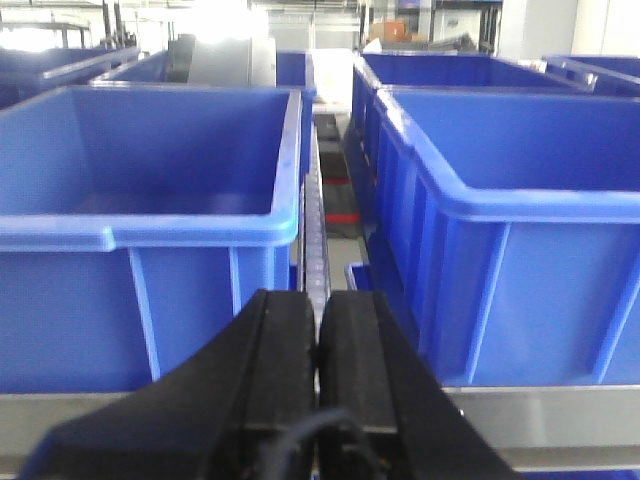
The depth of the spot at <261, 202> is 72.2 cm.
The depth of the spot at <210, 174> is 75.2 cm.
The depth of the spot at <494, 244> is 33.6 cm.
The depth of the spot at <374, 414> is 7.4 cm.
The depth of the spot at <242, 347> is 8.9 cm.
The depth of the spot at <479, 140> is 71.1 cm.
